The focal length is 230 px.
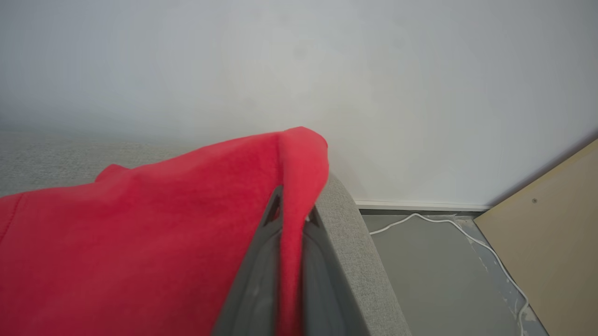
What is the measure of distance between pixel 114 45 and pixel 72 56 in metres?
0.052

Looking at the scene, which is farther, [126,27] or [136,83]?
[136,83]

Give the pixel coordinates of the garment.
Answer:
(140, 242)

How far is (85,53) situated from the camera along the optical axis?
27.7 centimetres

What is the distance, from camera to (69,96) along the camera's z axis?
0.319 meters

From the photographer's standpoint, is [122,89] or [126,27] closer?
[126,27]

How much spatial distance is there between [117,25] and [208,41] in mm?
107

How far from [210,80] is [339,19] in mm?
216

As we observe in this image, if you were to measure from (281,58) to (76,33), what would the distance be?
10.10 inches

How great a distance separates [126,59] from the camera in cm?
30.5

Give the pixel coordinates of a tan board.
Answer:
(551, 233)

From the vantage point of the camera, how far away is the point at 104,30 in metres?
0.264

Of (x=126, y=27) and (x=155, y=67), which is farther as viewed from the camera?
(x=155, y=67)

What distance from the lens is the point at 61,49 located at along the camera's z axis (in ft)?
0.859

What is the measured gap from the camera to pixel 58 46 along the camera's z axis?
0.258m

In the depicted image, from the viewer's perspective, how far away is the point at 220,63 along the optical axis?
347mm

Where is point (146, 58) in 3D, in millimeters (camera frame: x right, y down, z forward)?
(-210, -151, 312)

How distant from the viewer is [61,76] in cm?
28.7

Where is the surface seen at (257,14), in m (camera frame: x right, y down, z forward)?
(-0.055, -0.205, 0.304)

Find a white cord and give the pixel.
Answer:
(458, 227)
